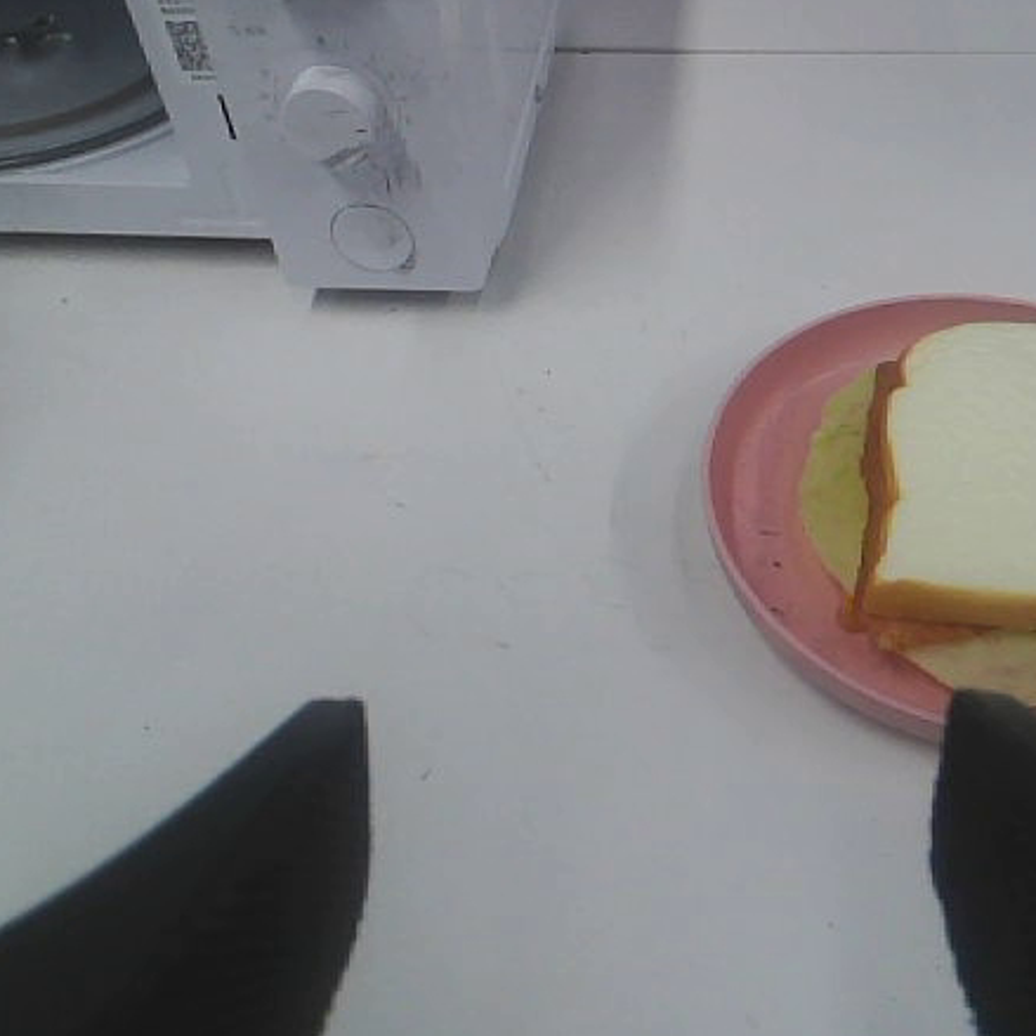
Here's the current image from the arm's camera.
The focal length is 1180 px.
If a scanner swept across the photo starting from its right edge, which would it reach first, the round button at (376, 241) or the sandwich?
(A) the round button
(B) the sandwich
(B)
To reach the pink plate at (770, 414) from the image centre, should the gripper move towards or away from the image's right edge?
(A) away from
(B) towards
(B)
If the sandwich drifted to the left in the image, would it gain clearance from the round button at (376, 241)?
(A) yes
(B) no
(B)
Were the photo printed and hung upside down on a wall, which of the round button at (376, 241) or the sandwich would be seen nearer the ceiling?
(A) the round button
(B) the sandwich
(B)
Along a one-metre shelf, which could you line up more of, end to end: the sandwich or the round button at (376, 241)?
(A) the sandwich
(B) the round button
(B)
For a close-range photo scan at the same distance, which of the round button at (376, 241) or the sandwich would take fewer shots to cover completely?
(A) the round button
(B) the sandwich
(A)
